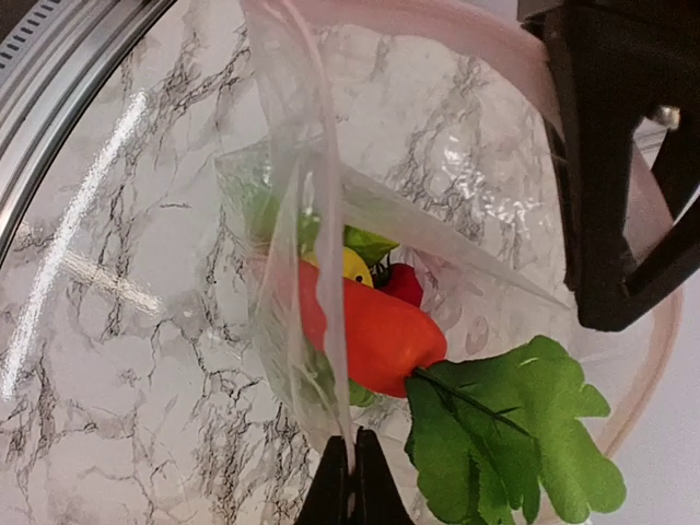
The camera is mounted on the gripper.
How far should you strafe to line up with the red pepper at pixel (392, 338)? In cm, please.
From here, 2.0 cm right.

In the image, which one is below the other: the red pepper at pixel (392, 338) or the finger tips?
The finger tips appear below the red pepper at pixel (392, 338) in the image.

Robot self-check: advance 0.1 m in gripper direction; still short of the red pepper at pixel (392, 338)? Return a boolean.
False

